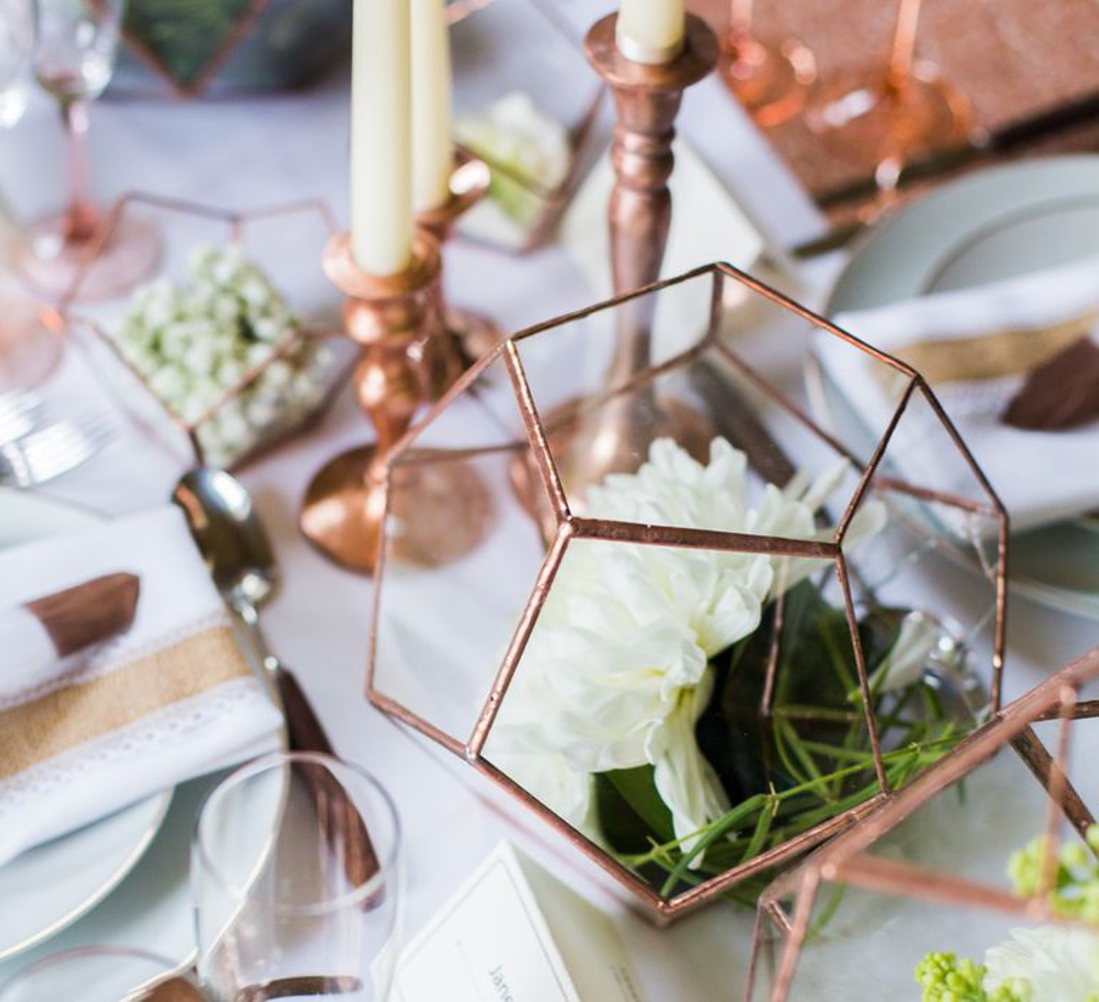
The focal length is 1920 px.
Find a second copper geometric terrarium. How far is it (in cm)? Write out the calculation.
Pixel: (689, 591)
Opposite edges: (391, 494), (998, 689)
Span in pixels = √((998 − 391)² + (689 − 494)²) = 638 px
Real span ≈ 19.2 cm
Depth = focal length × real span ÷ span in pixels = 1920 × 19.2 ÷ 638 = 57.8 cm
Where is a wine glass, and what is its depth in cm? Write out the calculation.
Pixel: (296, 883)
Opposite edges: (291, 995), (302, 752)
Span in pixels = √((302 − 291)² + (995 − 752)²) = 243 px
Real span ≈ 7.2 cm
Depth = focal length × real span ÷ span in pixels = 1920 × 7.2 ÷ 243 = 56.9 cm
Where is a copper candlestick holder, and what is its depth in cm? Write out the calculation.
Pixel: (633, 264)
Opposite edges: (603, 478), (689, 15)
Span in pixels = √((689 − 603)² + (478 − 15)²) = 471 px
Real span ≈ 15.3 cm
Depth = focal length × real span ÷ span in pixels = 1920 × 15.3 ÷ 471 = 62.4 cm
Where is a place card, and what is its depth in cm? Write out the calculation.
Pixel: (517, 942)
Opposite edges: (411, 942), (620, 942)
Span in pixels = 620 − 411 = 209 px
Real span ≈ 6.2 cm
Depth = focal length × real span ÷ span in pixels = 1920 × 6.2 ÷ 209 = 57.0 cm
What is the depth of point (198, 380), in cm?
71.6
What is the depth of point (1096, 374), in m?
0.722
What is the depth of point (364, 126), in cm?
60.2
